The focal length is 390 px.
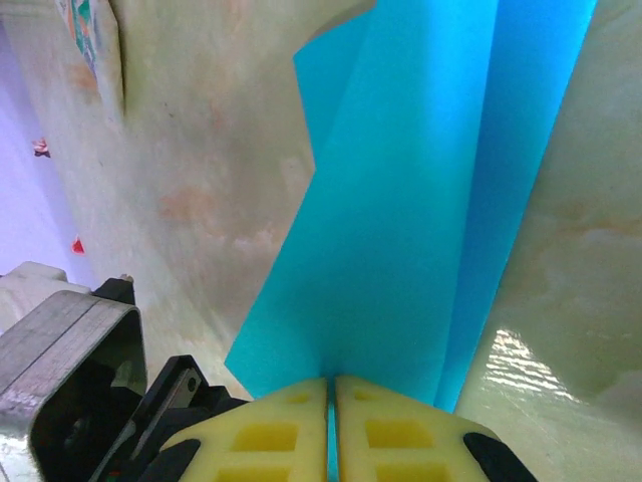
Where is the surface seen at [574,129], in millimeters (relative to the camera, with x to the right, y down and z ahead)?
(46, -21, 71)

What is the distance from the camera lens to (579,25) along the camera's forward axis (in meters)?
0.065

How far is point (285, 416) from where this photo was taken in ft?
0.235

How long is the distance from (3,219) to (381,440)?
2.484 ft

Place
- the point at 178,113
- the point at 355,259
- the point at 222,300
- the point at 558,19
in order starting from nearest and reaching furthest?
the point at 558,19 < the point at 355,259 < the point at 178,113 < the point at 222,300

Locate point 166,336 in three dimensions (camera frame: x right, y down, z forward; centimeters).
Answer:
(-14.3, 8.6, 35.2)

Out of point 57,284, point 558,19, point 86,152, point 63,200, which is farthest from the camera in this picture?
point 63,200

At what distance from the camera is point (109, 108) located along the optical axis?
24.8cm

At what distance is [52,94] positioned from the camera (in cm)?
43.9

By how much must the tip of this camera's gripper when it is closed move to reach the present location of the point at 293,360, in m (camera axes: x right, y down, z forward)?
(-0.010, -0.005, 0.012)

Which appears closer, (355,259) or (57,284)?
(355,259)

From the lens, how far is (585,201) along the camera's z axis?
72 mm

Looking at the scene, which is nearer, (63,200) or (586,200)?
(586,200)

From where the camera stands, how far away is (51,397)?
8.8cm

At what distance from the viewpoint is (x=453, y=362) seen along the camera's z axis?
9.7cm

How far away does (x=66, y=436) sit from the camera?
9.8 cm

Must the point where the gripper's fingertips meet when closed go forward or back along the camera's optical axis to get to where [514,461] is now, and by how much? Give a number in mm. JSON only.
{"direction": "back", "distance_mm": 37}

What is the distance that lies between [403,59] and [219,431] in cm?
7.7

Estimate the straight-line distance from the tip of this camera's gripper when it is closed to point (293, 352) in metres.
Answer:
0.016

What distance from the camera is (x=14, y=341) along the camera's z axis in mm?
96

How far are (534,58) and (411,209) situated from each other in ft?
0.114

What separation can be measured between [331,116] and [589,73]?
60 millimetres

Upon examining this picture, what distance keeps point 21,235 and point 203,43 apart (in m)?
0.648

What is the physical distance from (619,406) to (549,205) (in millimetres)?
43

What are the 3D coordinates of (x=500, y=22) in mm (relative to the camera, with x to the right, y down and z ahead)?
(30, -38, 66)

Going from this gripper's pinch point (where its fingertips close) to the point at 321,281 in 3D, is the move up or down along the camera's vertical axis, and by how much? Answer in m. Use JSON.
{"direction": "up", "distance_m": 0.026}

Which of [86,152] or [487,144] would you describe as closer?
[487,144]
